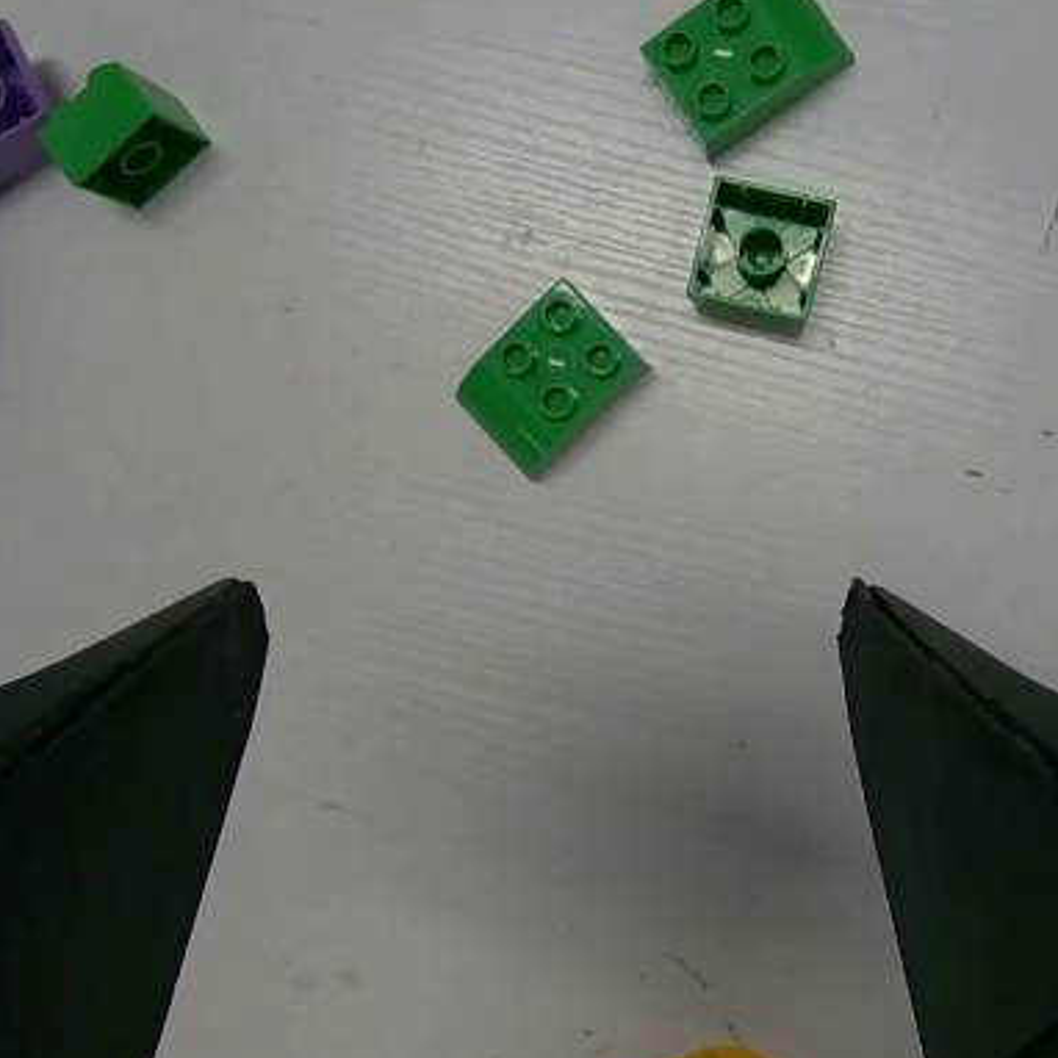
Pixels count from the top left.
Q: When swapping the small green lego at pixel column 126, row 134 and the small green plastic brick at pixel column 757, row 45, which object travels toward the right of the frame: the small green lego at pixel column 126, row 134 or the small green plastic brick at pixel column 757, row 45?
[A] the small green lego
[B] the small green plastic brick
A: [A] the small green lego
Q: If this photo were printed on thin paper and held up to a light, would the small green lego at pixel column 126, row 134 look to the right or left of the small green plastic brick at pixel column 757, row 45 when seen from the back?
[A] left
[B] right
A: [B] right
